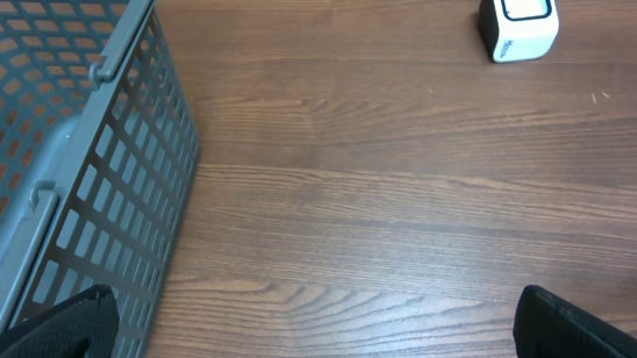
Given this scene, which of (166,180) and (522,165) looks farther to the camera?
(522,165)

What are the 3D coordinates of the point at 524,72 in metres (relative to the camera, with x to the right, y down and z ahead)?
(0.324, -0.167, 0.595)

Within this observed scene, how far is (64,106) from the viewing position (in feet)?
1.774

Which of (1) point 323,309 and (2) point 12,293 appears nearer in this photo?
(2) point 12,293

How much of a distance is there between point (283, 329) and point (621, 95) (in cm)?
59.1

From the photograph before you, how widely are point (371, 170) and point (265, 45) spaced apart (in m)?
0.296

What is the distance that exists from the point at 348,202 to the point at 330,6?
1.275 feet

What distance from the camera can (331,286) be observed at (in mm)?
461

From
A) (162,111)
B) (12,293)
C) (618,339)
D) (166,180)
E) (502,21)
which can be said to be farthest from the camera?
(502,21)

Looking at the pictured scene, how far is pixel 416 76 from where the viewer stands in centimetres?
60.1

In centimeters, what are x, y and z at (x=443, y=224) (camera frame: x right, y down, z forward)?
(16.1, 5.9, 49.0)

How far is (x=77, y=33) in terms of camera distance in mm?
429

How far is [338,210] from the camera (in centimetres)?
50.4

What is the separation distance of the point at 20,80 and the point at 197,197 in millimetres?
269

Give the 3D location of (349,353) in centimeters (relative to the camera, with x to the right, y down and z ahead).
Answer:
(3.5, 19.7, 42.8)

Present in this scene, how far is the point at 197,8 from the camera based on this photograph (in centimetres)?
69.7

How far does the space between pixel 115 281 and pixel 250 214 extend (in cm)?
20.6

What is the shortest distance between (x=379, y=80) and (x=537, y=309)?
21.73 inches

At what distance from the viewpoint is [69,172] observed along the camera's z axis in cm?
24.3

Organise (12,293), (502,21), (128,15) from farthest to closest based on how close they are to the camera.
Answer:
(502,21) > (128,15) > (12,293)

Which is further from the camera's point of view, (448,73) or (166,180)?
(448,73)

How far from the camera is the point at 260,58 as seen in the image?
2.073 ft

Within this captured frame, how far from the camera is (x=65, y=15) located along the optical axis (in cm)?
40.7
